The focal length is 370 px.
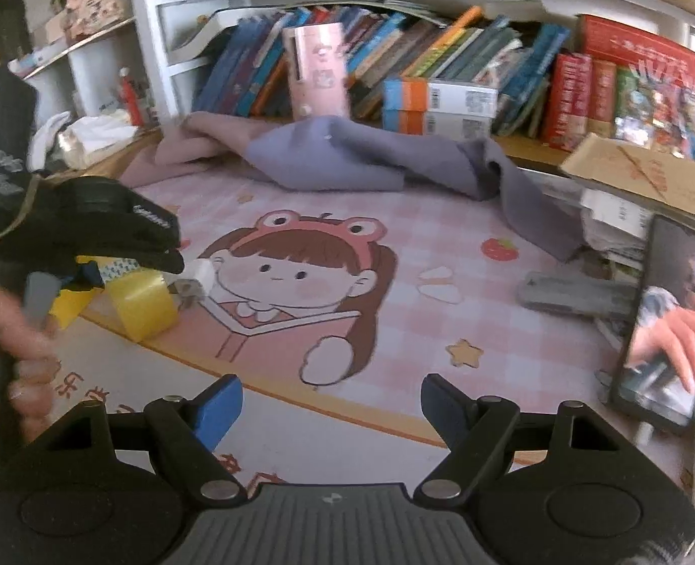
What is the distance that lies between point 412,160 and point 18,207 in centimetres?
39.0

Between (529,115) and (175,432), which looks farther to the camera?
(529,115)

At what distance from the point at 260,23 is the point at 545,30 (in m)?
0.45

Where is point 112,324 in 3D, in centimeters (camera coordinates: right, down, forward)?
(-21.6, 3.8, 29.7)

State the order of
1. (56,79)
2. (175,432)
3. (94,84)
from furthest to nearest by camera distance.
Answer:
(56,79) > (94,84) > (175,432)

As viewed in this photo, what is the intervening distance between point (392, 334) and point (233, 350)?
120 millimetres

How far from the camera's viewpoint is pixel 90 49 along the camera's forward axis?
68.3 centimetres

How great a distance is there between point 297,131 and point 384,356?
313 mm

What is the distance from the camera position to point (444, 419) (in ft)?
0.35

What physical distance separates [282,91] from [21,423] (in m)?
0.60

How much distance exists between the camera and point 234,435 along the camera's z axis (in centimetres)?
21.7

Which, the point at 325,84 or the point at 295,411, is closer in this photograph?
the point at 295,411

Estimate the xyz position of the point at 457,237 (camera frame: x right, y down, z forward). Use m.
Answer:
(0.111, -0.046, 0.367)

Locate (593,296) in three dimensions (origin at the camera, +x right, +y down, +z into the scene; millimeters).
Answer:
(202, 10, 260)

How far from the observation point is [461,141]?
42.9 centimetres

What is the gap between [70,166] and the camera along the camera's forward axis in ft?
1.71

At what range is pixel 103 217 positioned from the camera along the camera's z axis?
0.537 feet

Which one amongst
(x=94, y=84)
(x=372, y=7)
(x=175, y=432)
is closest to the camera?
(x=175, y=432)

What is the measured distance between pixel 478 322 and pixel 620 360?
0.12 m

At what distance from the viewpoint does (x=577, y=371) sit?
234 mm

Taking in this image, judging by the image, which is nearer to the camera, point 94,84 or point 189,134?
point 189,134

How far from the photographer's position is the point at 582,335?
25.7 cm

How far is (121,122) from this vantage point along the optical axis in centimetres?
51.9
